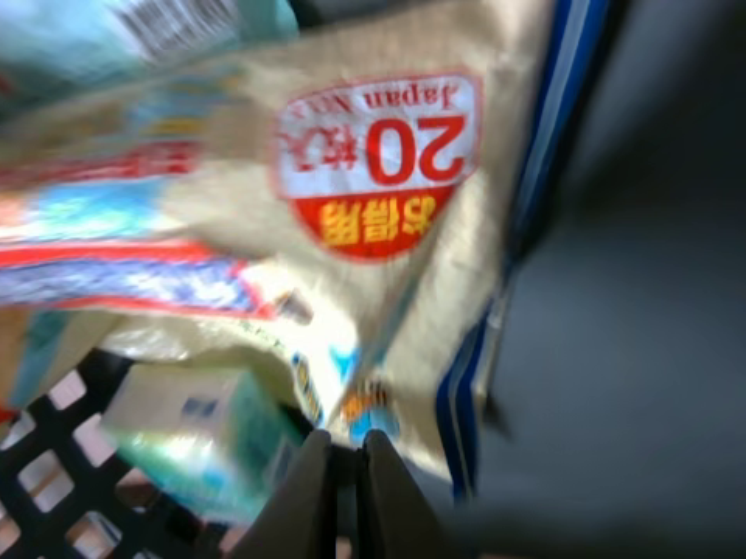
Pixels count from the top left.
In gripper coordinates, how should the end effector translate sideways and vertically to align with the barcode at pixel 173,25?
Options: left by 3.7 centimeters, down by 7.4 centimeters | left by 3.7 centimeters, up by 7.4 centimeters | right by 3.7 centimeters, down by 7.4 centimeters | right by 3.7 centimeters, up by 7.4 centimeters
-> left by 3.7 centimeters, up by 7.4 centimeters
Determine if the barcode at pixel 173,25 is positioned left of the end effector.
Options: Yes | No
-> Yes
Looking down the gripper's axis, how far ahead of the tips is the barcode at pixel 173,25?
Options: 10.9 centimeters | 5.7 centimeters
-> 5.7 centimeters
